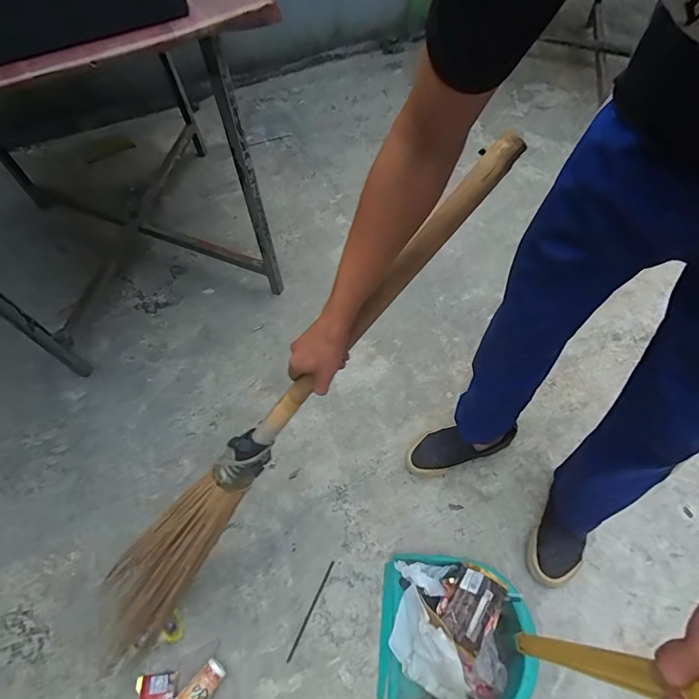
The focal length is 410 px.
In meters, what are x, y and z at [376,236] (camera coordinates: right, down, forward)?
(0.028, -0.114, 0.411)

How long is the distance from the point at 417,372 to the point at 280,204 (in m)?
0.852

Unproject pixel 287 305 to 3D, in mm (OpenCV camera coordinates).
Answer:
(-195, -137, 1270)

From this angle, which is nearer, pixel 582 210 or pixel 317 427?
pixel 582 210

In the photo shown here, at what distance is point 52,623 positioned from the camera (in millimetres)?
867

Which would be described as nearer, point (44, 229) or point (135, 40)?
point (135, 40)

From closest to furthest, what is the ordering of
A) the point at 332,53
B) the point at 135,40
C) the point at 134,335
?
the point at 135,40 < the point at 134,335 < the point at 332,53

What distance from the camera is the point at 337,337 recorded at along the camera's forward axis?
1.645ft

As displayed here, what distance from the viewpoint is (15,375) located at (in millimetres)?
1198

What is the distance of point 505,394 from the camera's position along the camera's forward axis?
73.7cm

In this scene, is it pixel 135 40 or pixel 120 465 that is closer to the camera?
pixel 135 40

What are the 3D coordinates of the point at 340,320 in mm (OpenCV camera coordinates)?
(-11, -35, 485)

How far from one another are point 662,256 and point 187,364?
3.673 ft

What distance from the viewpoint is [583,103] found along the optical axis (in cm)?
165.7

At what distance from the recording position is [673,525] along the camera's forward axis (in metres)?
0.920

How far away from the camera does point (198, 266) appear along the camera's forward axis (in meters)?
1.398

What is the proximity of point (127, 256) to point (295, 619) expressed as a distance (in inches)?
50.28

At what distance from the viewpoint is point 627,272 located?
1.746ft

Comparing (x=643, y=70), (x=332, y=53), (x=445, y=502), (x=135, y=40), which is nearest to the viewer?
(x=643, y=70)

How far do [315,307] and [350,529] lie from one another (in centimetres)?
65.6

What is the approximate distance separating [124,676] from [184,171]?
1529mm

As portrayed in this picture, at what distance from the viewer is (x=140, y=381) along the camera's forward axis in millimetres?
1181

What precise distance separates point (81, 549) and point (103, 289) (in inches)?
31.88
